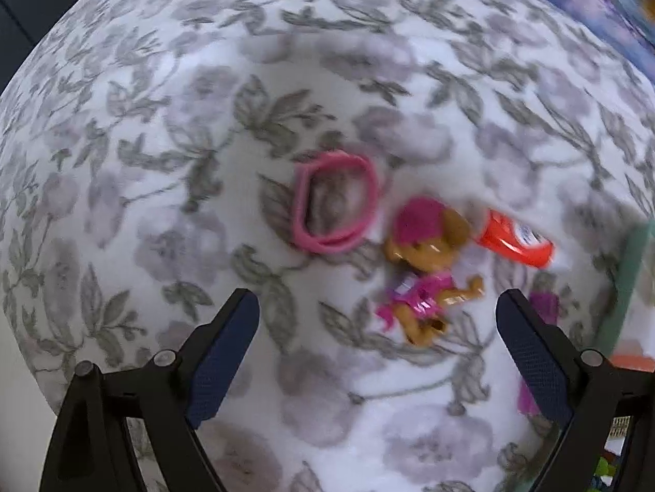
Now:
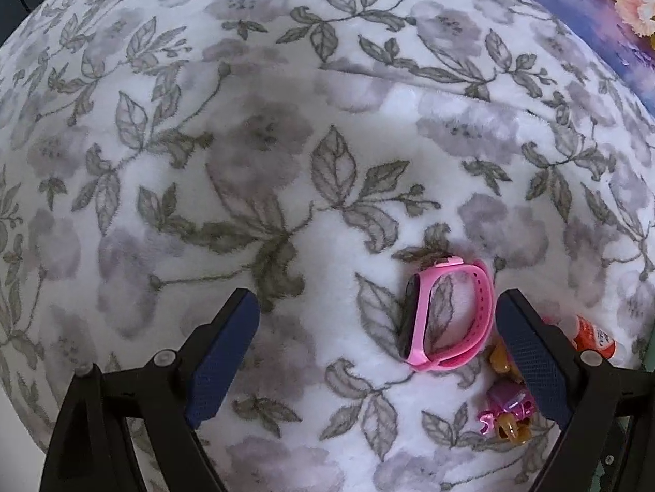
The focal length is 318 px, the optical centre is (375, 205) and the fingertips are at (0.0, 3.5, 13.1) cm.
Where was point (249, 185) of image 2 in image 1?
[190, 123]
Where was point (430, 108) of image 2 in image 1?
[330, 48]
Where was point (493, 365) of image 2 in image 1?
[387, 254]
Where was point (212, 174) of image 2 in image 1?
[167, 121]
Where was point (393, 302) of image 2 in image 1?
[289, 195]
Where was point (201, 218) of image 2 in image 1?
[157, 151]
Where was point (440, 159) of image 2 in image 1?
[338, 84]
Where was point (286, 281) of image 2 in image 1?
[210, 186]
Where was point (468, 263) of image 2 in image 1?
[351, 155]
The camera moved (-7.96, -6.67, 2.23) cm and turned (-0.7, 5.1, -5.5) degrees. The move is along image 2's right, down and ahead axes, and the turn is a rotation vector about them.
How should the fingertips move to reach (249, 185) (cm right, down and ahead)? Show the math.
In image 1: (190, 123)
Lens distortion: too large to triangulate
Estimated depth ≈ 17.0 cm
Right of the camera ≈ -7.1 cm
Down from the camera ≈ -1.1 cm
Offset = (right, down, depth) − fingertips = (-7.1, -1.1, 17.0) − (0.0, 3.5, 13.1) = (-7.1, -4.6, 3.9) cm
Is that point where the fingertips would close? no
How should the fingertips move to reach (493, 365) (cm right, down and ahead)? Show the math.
In image 1: (387, 254)
Lens distortion: too large to triangulate
Estimated depth ≈ 15.7 cm
Right of the camera ≈ 6.8 cm
Down from the camera ≈ 9.2 cm
Offset = (right, down, depth) − fingertips = (6.8, 9.2, 15.7) − (0.0, 3.5, 13.1) = (6.8, 5.7, 2.6) cm
Is that point where the fingertips would close? no
